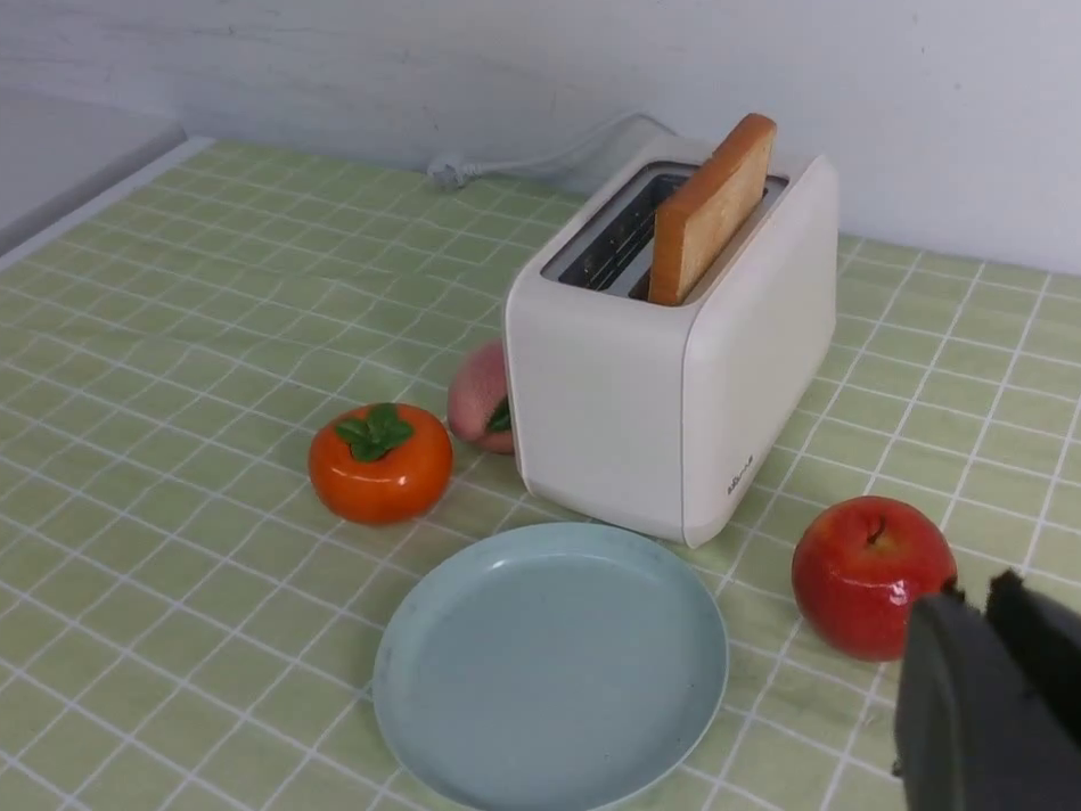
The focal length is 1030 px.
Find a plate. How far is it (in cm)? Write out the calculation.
Position in the image: (555, 653)
Endpoints: (375, 666), (728, 666)
Size in pixels = 728 - 375 = 353 px
Actual size ≈ 18.8 cm
Depth = focal length * actual size / size in pixels = 1030 * 18.8 / 353 = 54.9 cm
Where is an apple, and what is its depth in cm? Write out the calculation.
Position in the image: (874, 562)
Endpoints: (819, 636), (918, 509)
Size in pixels = sqrt((918 - 819)^2 + (636 - 509)^2) = 161 px
Actual size ≈ 8.1 cm
Depth = focal length * actual size / size in pixels = 1030 * 8.1 / 161 = 51.8 cm
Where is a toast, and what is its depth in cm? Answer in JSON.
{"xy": [702, 214], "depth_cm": 50.0}
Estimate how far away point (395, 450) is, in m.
0.631
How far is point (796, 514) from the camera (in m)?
0.631
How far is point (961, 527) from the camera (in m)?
0.608
